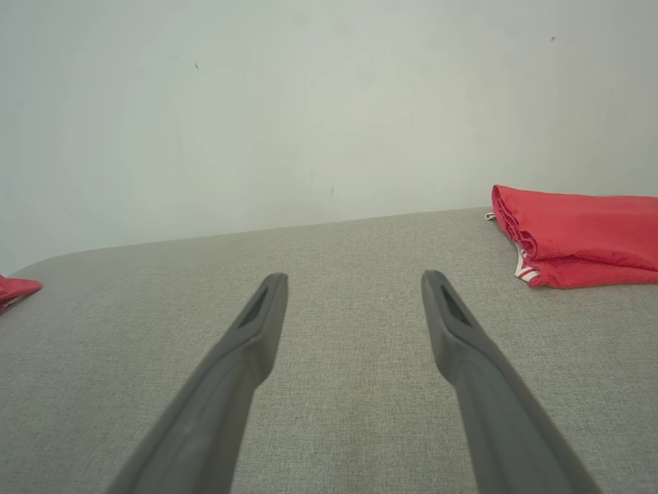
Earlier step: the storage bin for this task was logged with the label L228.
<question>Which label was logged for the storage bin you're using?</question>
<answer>L228</answer>
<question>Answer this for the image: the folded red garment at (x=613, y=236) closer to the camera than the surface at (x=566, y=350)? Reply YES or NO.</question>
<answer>NO</answer>
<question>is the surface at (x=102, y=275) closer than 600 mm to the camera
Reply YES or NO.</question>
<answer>YES</answer>
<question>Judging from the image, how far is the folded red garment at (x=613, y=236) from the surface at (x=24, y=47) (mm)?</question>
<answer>950</answer>
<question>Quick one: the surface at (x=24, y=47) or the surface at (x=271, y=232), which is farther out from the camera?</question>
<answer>surface at (x=24, y=47)</answer>
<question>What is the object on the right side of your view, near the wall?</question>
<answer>A folded red cloth item</answer>
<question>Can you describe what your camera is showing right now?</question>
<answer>Two dark gripper fingers reach over a grey fabric-like surface against a pale wall, with a folded red cloth on the right and a bit of something red at the left edge.</answer>
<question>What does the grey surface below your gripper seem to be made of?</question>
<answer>Woven fabric</answer>
